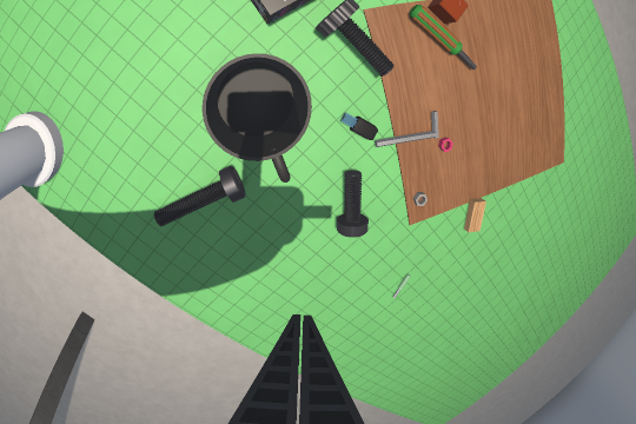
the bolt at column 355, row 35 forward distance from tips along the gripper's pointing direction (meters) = 0.226
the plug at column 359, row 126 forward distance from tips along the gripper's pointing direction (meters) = 0.261
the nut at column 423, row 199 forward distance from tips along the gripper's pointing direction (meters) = 0.293
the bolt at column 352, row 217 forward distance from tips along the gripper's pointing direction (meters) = 0.257
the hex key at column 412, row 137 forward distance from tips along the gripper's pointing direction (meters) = 0.276
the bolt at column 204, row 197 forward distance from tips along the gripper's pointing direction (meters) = 0.223
